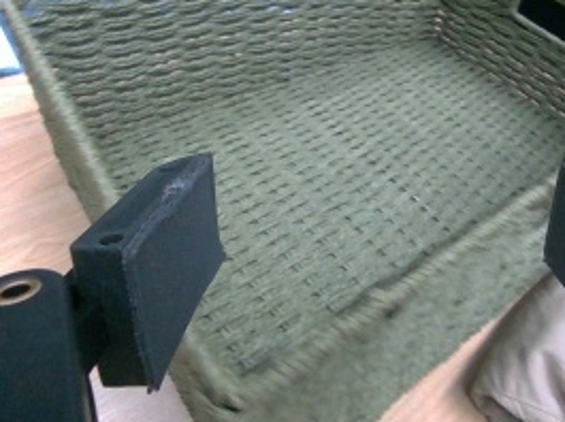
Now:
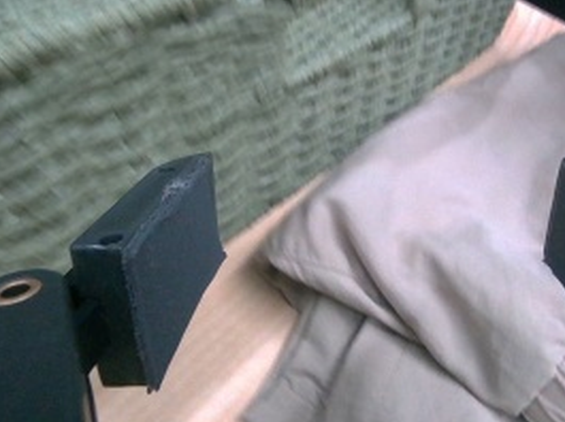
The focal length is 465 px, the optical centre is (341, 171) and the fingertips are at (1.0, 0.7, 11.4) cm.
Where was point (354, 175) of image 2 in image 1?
[561, 329]
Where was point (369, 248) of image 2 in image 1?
out of view
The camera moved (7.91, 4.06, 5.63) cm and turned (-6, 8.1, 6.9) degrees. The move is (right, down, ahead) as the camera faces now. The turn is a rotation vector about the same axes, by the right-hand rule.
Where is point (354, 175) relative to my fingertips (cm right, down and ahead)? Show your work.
Match in image 1: (561, 329)
Lens distortion: small
Without the rotation = (561, 329) rotated by (6, -8.1, -6.9) degrees = (494, 248)
Disparity in x = 494 - 354 = 140 px
Pixels from centre = 494 - 341 = 153 px
Depth = (focal length × move right - pixels from centre × move ahead) / disparity = (465 × 7.91 - 153 × 5.63) / 140 = (3678.15 - 861.39) / 140 = 2816.76 / 140 = 20.1 cm
Right of the camera = (x - centre x) × depth / focal length = (354 - 341) × 20.1 / 465 = 0.6 cm
Down from the camera = (y - centre y) × depth / focal length = (175 - 171) × 20.1 / 465 = 0.2 cm
Offset = (right, down, depth) - fingertips = (0.6, 0.2, 20.1) - (1.0, 0.7, 11.4) = (-0.4, -0.5, 8.7) cm
Is that point where the fingertips would close? no
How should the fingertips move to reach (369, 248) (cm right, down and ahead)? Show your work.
Match in image 1: out of view, so can't triangulate
Depth ≈ 18.0 cm
Right of the camera = (x - centre x) × depth / focal length = (369 - 341) × 18.0 / 465 = 1.1 cm
Down from the camera = (y - centre y) × depth / focal length = (248 - 171) × 18.0 / 465 = 3.0 cm
Offset = (right, down, depth) - fingertips = (1.1, 3.0, 18.0) - (1.0, 0.7, 11.4) = (0.1, 2.3, 6.6) cm
Is that point where the fingertips would close? no
